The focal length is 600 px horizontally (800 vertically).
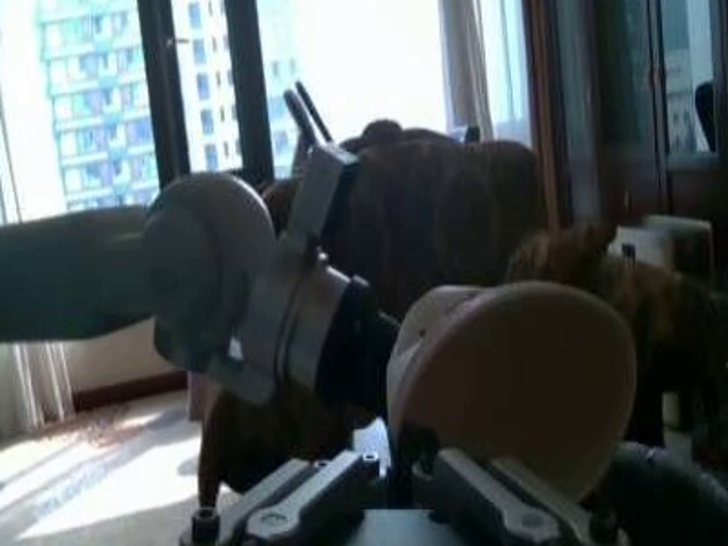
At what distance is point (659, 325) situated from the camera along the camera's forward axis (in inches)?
51.88

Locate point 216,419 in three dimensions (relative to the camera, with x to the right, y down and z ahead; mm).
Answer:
(-334, 246, 1342)

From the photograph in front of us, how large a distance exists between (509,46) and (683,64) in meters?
1.59

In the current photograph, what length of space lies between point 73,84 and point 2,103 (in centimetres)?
43.6

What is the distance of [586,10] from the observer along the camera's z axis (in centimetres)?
333.4

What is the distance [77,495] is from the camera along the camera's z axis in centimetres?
287.0

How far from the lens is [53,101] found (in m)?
3.90

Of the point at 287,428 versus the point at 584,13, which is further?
the point at 584,13

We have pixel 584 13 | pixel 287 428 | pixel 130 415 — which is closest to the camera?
pixel 287 428

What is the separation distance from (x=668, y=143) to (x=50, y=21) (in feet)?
12.31

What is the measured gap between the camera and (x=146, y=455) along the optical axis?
10.594ft

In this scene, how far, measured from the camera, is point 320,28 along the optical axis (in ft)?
13.40

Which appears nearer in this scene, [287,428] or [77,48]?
[287,428]

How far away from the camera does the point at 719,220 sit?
96.74 inches

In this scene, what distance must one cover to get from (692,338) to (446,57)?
9.778 ft

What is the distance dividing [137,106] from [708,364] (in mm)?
3634

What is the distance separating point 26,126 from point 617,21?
366.8cm

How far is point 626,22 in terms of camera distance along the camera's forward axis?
298.1 cm

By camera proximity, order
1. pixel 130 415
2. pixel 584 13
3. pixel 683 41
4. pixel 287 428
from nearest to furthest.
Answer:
pixel 287 428 → pixel 683 41 → pixel 584 13 → pixel 130 415

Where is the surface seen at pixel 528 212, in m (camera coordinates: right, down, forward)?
(0.526, -0.147, 1.908)

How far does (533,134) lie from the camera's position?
4010mm

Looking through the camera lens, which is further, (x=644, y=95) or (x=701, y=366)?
(x=644, y=95)

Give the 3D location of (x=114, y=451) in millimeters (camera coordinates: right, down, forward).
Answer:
(-1428, 764, 3374)
